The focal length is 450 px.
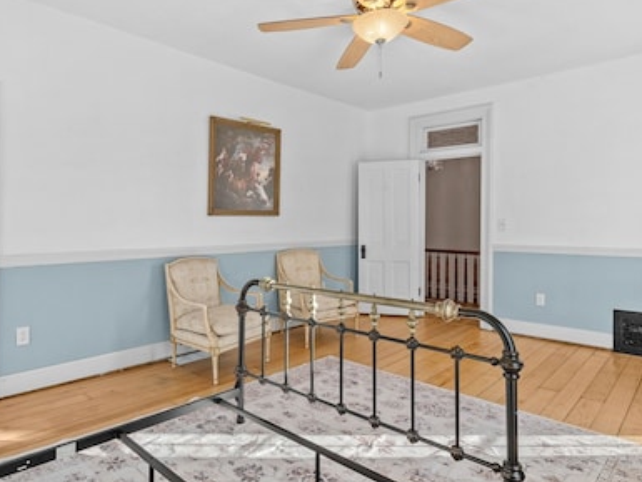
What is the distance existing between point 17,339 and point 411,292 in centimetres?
404

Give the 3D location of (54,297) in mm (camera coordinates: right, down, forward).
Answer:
(-1930, 400, 3215)

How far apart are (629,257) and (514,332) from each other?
131 cm

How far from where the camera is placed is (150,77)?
12.0 feet

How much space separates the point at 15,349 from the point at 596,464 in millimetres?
3522

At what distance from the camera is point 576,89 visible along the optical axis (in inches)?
177

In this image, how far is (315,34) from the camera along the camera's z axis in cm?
352

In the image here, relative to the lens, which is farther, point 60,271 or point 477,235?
point 477,235

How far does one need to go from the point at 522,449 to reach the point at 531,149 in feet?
10.8

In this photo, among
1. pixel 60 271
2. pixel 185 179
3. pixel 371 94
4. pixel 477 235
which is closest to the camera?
pixel 60 271

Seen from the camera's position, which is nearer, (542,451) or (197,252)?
(542,451)

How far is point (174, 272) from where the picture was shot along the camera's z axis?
12.5 feet

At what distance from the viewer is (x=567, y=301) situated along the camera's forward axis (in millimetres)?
4676

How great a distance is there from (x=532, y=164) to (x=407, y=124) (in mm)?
1566

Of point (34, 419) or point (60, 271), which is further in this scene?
point (60, 271)

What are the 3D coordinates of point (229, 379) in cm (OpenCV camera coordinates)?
(-71, 104, 349)

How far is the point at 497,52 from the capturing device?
13.0 feet

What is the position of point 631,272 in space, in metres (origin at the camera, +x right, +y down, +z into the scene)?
(2.84, 0.27, 4.34)

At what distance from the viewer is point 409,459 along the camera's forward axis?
7.89 ft

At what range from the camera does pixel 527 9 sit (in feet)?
10.3

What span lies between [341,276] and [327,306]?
4.20 feet

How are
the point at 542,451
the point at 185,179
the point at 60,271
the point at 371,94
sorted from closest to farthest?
the point at 542,451, the point at 60,271, the point at 185,179, the point at 371,94

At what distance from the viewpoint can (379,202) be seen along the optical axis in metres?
5.70
